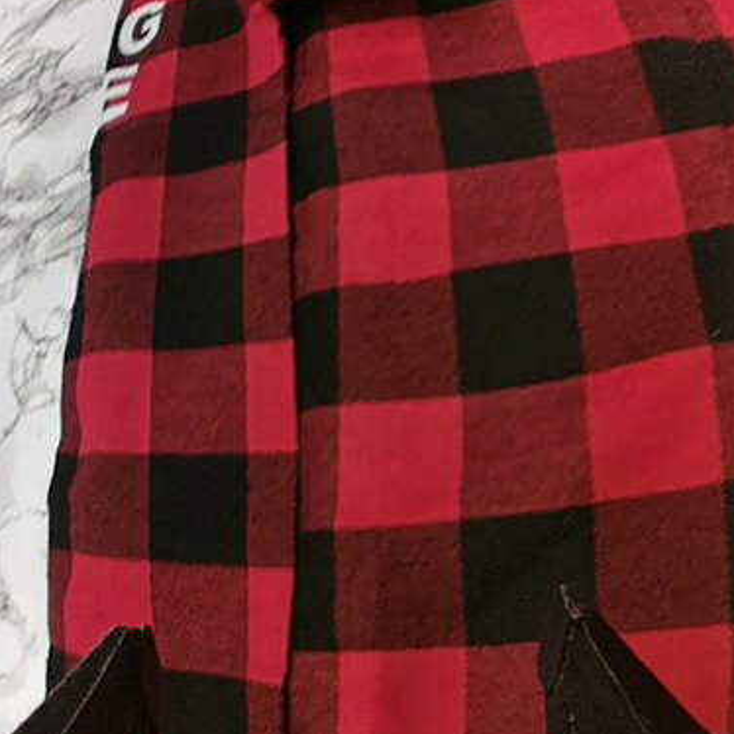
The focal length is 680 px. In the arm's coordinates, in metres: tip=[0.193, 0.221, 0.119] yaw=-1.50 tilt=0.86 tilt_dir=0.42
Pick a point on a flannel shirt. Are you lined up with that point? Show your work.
Flannel shirt: pixel (532, 220)
Spot straight below the gripper: (465, 603)
Offset right in the image ≈ 0.031 m
Offset up in the image ≈ 0.121 m
Image right, in the arm's axes = (cos(yaw), sin(yaw)) = (cos(-1.50), sin(-1.50)) = (0.071, -0.997)
Image up, in the arm's axes = (-sin(yaw), cos(yaw)) = (0.997, 0.071)
Move = offset right * image right + offset up * image up = 0.031 * (0.071, -0.997) + 0.121 * (0.997, 0.071) = (0.123, -0.022) m
Goal = tip + move = (0.193, 0.221) + (0.123, -0.022) = (0.316, 0.199) m
Distance to move = sqrt(0.123^2 + (-0.022)^2) = 0.125 m
Lined up (within 0.02 m)? 0.125 >= 0.02, so no
